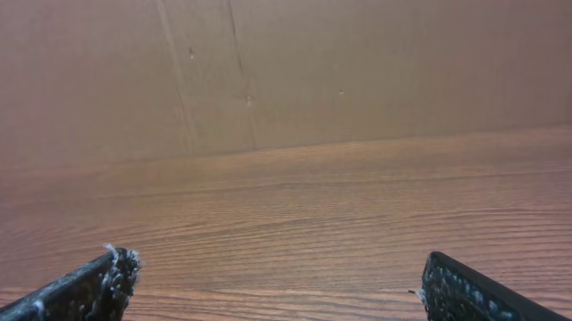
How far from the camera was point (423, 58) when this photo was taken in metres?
0.54

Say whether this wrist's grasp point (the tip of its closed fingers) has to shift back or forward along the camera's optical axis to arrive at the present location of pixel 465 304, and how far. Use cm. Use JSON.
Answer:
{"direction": "back", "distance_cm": 2.0}

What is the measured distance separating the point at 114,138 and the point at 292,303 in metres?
0.62

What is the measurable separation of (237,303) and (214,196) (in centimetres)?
23.1

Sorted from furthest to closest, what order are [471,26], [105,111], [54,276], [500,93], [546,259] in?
[105,111], [500,93], [471,26], [54,276], [546,259]

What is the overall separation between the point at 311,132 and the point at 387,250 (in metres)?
0.34

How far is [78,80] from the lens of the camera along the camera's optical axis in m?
0.65

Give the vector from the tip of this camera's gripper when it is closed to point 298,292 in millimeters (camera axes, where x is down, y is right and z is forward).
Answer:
(104, 16, 207)

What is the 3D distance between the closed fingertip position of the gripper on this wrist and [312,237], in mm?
289

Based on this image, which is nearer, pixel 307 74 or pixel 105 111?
pixel 307 74

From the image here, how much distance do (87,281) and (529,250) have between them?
1.289ft

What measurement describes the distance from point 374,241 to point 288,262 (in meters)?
0.11

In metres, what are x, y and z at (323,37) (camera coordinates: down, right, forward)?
(-0.230, 0.075, 0.546)

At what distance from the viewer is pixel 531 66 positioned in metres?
0.52

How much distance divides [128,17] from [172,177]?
333 mm

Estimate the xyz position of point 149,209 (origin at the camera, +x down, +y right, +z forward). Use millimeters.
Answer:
(86, -231, 499)

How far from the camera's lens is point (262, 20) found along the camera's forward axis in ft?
1.80

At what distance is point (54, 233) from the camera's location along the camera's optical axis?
1.557 ft

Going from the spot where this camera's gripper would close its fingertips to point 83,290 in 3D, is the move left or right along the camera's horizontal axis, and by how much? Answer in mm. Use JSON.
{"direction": "left", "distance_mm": 48}

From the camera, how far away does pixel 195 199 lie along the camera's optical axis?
50.7 cm

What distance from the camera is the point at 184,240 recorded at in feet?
1.34

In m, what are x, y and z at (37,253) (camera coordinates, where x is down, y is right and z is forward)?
(0.142, -0.368, 0.431)

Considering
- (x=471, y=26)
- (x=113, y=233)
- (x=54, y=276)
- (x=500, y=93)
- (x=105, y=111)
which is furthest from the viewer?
(x=105, y=111)

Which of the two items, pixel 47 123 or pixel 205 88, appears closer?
pixel 205 88

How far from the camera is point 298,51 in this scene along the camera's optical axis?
1.845ft

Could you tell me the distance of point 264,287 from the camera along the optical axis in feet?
1.03

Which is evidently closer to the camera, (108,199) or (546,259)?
(546,259)
